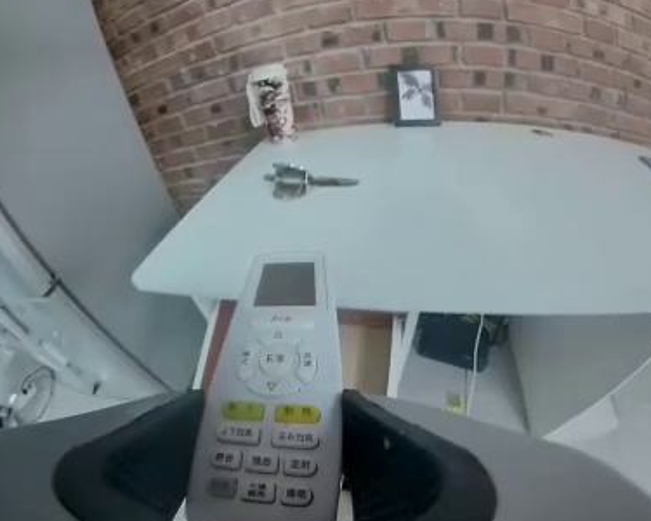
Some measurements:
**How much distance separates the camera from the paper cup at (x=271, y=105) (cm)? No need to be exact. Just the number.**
54

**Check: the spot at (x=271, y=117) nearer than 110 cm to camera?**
yes

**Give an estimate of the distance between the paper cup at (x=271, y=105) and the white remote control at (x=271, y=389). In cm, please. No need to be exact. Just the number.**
61

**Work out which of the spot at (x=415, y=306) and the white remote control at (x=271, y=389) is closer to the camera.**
white remote control at (x=271, y=389)

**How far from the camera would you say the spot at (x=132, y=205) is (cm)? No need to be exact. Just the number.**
62

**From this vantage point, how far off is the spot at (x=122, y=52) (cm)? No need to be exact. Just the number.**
51

